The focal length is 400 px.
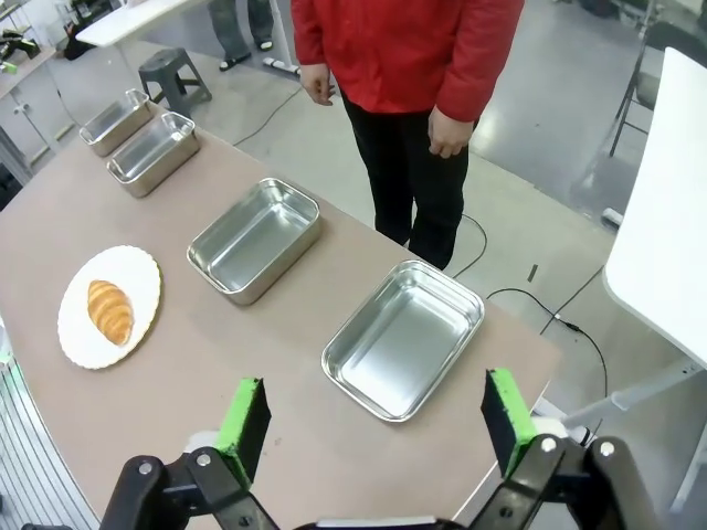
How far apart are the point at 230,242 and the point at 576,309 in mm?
1335

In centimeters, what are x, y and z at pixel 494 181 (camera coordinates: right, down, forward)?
(65.9, -43.1, 176.8)

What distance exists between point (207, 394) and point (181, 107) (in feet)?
7.573

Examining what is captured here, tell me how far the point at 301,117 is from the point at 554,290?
1.640 m

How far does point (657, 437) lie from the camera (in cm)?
107.9

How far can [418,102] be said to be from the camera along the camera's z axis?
2.324ft

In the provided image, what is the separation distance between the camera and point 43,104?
2929 mm

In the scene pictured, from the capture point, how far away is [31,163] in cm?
230.7

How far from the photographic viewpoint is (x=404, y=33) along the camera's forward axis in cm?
56.5

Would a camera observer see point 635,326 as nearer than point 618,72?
Yes

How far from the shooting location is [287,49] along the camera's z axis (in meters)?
2.330

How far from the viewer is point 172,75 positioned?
203.2cm

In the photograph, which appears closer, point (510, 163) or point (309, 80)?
point (309, 80)

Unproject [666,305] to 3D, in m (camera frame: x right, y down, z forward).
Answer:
(0.480, 0.050, 0.478)

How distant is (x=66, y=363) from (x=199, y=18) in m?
4.082

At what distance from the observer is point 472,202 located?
171.7cm

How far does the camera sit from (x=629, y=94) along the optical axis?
1565 mm

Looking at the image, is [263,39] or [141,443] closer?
[141,443]

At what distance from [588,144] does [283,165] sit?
65.46 inches

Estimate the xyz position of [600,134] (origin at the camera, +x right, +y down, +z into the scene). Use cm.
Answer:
(141.6, -80.0, 189.4)

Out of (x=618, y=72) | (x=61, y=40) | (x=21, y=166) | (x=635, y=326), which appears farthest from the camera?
(x=61, y=40)

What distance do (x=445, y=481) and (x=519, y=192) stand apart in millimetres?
1595

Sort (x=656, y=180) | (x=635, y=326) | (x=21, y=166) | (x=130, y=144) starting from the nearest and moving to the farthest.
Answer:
(x=656, y=180) → (x=130, y=144) → (x=635, y=326) → (x=21, y=166)
